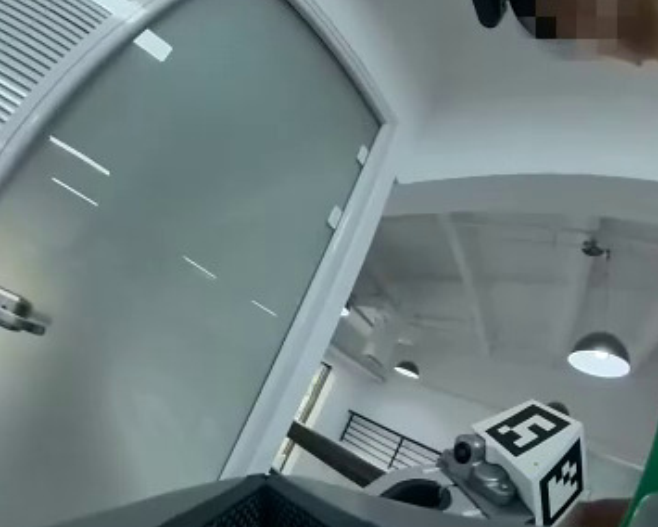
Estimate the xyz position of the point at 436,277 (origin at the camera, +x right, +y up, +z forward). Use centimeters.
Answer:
(165.5, -17.0, 438.3)

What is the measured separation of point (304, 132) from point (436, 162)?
2.207 ft

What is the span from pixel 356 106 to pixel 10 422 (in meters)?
1.560

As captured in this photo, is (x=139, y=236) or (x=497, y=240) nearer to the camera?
(x=139, y=236)

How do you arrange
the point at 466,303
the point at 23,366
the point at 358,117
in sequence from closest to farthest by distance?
the point at 23,366 < the point at 358,117 < the point at 466,303

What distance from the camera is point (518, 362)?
5.271 metres

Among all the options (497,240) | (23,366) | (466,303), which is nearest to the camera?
(23,366)

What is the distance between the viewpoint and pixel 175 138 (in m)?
0.646

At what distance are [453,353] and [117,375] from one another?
260.81 inches

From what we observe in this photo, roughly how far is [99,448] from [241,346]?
0.498 m

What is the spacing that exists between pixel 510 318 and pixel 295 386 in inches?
188.21

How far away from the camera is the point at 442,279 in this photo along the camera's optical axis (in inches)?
172.45

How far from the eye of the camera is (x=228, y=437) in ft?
2.385

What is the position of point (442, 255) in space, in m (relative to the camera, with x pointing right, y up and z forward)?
(1.542, 0.150, 3.921)

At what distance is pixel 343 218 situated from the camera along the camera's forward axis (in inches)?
43.24

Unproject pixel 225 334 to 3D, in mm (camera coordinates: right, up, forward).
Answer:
(-293, -197, 740)

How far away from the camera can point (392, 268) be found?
462.3 cm

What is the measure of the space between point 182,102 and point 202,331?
61.6 cm

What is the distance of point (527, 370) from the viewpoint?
16.827 feet

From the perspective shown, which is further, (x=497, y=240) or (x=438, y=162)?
(x=497, y=240)

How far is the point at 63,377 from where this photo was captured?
413 millimetres

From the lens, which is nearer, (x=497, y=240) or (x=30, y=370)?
(x=30, y=370)

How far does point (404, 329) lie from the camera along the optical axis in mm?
4566
